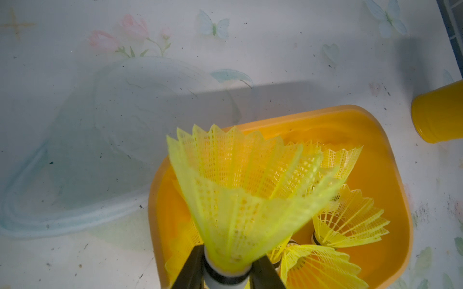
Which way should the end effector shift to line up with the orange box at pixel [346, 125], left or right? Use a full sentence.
Compared with the jaws, the orange box at pixel [346, 125] is off to the right.
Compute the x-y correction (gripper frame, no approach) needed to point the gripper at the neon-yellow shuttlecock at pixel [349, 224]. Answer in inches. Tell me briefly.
Go 5 inches to the right and 2 inches down.
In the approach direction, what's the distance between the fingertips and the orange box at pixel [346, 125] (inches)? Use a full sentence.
To be level with the orange box at pixel [346, 125], the gripper must still advance 4 inches.
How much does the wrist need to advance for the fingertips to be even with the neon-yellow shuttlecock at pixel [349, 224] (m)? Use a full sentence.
The approach depth from the fingertips to the neon-yellow shuttlecock at pixel [349, 224] is about 0.07 metres.
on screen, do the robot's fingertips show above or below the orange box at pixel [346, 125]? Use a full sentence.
The robot's fingertips appear below the orange box at pixel [346, 125] in the image.
